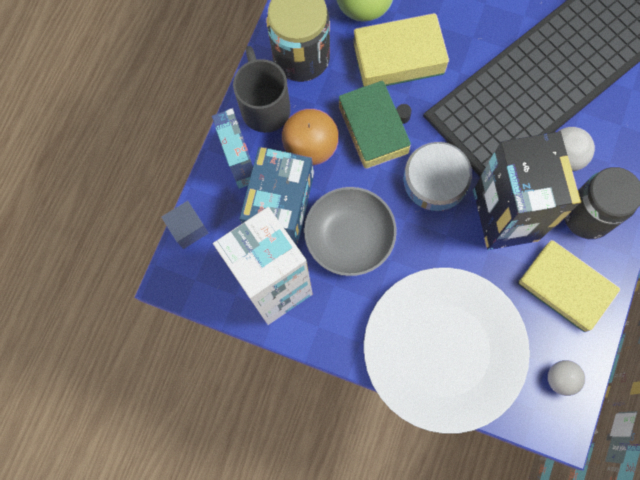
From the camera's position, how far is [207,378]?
1679 mm

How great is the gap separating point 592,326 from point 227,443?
3.243 ft

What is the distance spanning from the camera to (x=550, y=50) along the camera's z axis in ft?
3.25

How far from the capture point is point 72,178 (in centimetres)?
180.8

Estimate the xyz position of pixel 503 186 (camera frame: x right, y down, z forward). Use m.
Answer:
(0.205, -0.060, 0.818)

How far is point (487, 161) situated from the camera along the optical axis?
37.59 inches

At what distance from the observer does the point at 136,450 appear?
164.3 centimetres

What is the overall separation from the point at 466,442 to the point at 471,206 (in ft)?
2.77

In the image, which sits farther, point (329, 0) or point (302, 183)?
point (329, 0)

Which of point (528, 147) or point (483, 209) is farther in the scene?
point (483, 209)

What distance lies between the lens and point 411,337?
913 mm

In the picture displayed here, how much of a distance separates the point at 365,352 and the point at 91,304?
1.03 meters

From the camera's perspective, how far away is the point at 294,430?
5.399ft

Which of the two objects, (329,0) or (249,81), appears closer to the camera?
(249,81)

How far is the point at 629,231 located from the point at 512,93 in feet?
0.77

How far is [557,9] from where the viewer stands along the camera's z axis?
1.01 m

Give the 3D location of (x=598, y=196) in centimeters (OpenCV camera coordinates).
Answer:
(32.2, -5.0, 84.8)

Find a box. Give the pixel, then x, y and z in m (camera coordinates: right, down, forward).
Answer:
(525,190), at (0.219, -0.053, 0.783)
